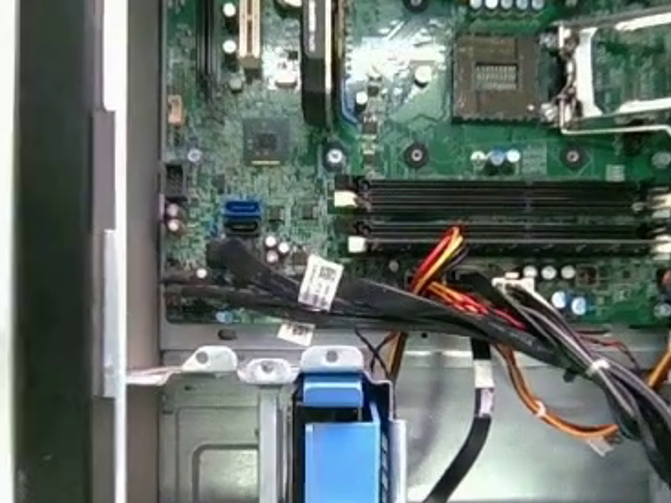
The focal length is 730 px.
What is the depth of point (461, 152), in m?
0.345
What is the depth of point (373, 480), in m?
0.204
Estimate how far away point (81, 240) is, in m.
0.186
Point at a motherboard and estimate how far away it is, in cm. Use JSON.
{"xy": [373, 66], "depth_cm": 34.4}
